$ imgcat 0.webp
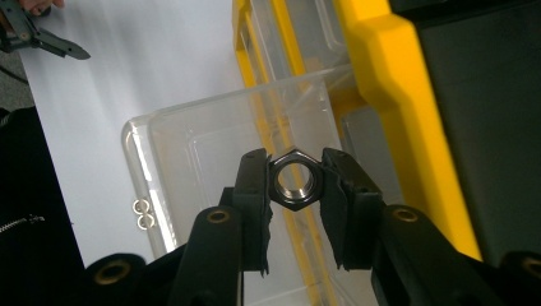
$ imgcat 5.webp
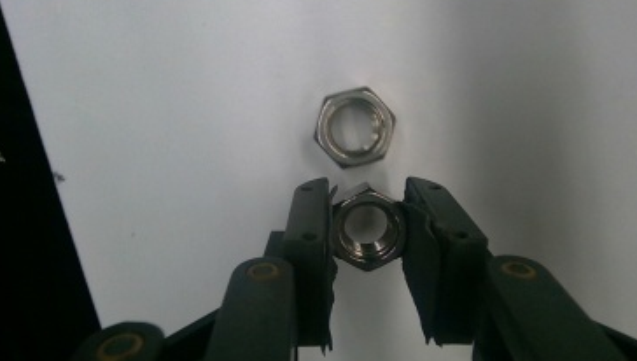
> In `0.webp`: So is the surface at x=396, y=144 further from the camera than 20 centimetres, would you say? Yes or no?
No.
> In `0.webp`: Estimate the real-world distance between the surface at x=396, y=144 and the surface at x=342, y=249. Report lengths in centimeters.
4.5
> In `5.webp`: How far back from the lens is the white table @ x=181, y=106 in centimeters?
11.5
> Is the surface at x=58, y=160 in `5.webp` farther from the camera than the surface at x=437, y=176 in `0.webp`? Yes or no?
Yes.
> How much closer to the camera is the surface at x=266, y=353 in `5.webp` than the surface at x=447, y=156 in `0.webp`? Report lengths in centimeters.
3.9
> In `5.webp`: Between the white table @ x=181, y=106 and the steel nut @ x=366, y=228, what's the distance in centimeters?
6.6
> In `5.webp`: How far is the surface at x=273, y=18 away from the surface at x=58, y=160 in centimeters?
7.7
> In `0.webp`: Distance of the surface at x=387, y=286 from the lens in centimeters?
6.8
